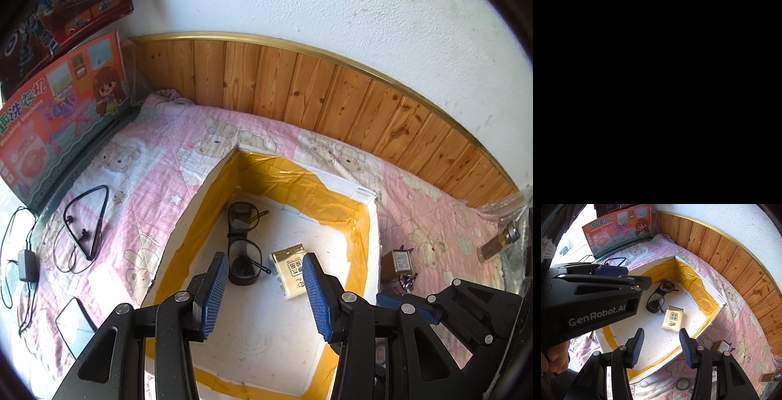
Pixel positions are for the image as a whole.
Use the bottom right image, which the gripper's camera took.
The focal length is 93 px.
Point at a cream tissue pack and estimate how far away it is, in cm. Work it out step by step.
Pixel: (673, 319)
Endpoints: (670, 330), (676, 307)
Span in the image = sqrt((676 - 670)^2 + (330 - 307)^2) = 24 px
Actual span: about 7.6 cm
Distance = focal length * actual span / span in the image = 93 * 7.6 / 24 = 29.4 cm
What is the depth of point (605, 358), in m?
0.06
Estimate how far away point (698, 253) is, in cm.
46.0
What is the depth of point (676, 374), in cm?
22.2
